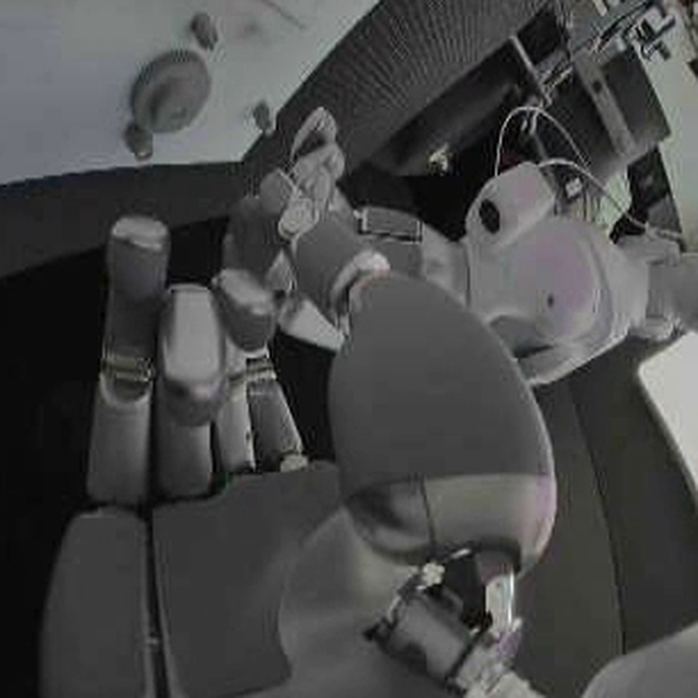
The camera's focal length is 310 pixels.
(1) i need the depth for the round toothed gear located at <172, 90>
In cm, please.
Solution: 14.6cm.
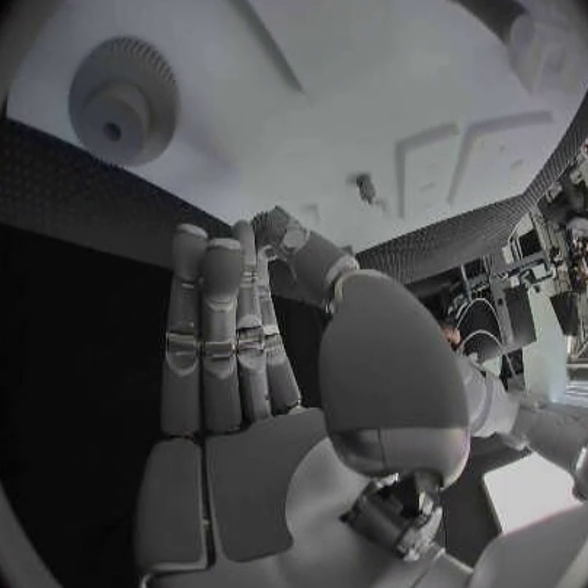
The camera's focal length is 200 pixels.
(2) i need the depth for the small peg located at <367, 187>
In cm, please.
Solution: 14.7cm.
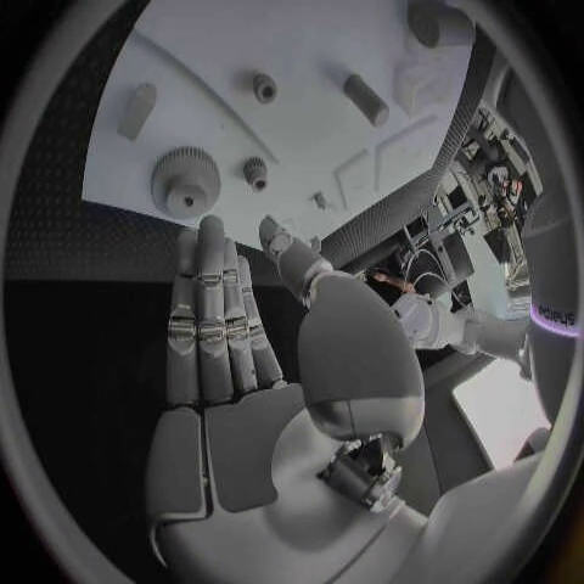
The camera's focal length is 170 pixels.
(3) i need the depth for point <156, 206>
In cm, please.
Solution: 11.3cm.
